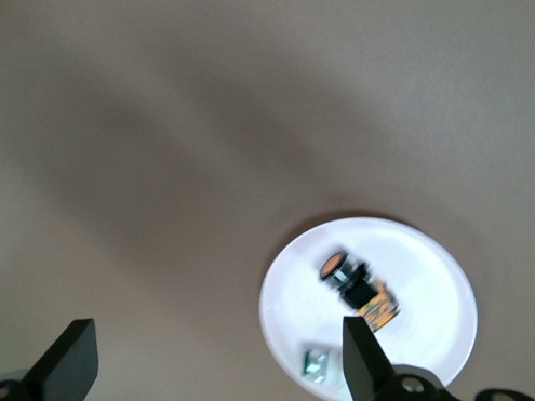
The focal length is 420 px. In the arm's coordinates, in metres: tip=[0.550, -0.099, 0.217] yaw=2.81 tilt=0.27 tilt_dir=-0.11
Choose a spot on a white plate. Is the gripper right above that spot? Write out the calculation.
White plate: pixel (430, 335)
Spot straight below the gripper: (298, 195)
Error right in the image ≈ 0.120 m
Error up in the image ≈ -0.122 m
Image right, in the arm's axes = (cos(yaw), sin(yaw)) = (cos(2.81), sin(2.81)) = (-0.946, 0.326)
Image up, in the arm's axes = (-sin(yaw), cos(yaw)) = (-0.326, -0.946)
Move = error right * image right + error up * image up = 0.120 * (-0.946, 0.326) + (-0.122) * (-0.326, -0.946) = (-0.074, 0.155) m
Target = tip + move = (0.550, -0.099) + (-0.074, 0.155) = (0.476, 0.056) m
Distance to move = sqrt((-0.074)^2 + 0.155^2) = 0.172 m
Lined up (within 0.02 m)? 0.172 >= 0.02, so no
